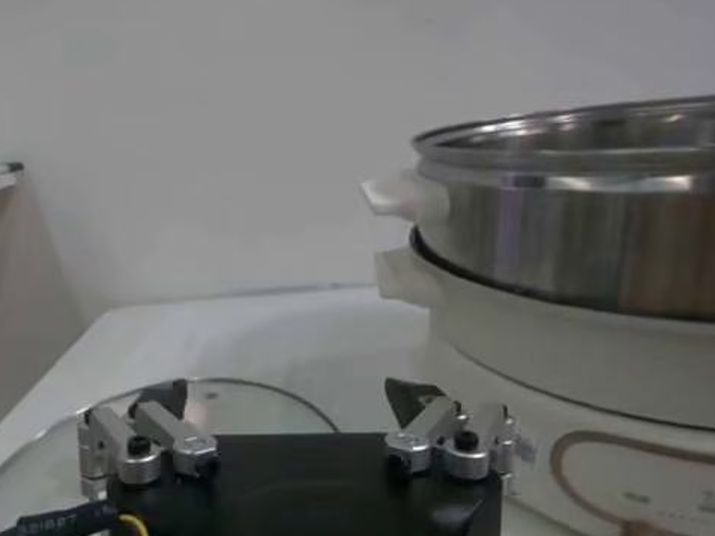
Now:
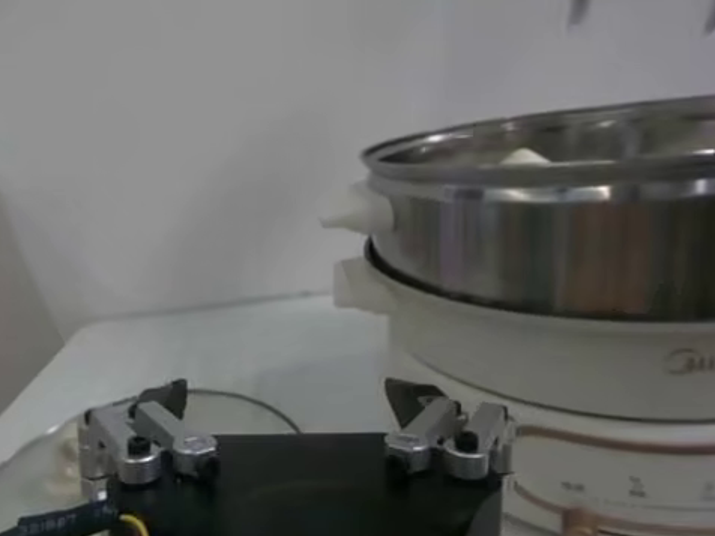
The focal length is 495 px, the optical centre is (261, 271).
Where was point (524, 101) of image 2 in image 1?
[570, 95]
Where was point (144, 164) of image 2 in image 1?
[175, 149]
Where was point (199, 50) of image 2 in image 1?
[235, 33]
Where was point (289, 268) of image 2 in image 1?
[317, 259]
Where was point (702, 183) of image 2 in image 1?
out of view
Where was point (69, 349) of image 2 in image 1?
[93, 332]
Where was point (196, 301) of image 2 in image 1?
[220, 289]
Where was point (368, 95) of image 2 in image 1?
[407, 84]
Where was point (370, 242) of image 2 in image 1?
[416, 232]
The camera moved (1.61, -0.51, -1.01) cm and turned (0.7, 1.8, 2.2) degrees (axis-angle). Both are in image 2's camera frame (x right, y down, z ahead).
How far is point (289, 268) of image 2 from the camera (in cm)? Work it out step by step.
In image 1: (317, 259)
Lens distortion: small
Corrected for the turn = (317, 259) rotated by (-0.7, -1.8, -2.2) degrees = (301, 263)
Parallax in x = 301 - 289 = 12 px
Pixels from centre = 301 - 261 = 40 px
Depth = (focal length · move right - pixels from centre · move ahead) / parallax = (495 · 1.61 - 40 · (-1.01)) / 12 = (796.95 - (-40.4)) / 12 = 837.35 / 12 = 69.8 cm
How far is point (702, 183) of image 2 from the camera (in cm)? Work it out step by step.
In image 1: out of view, so can't triangulate
Depth ≈ 19.3 cm
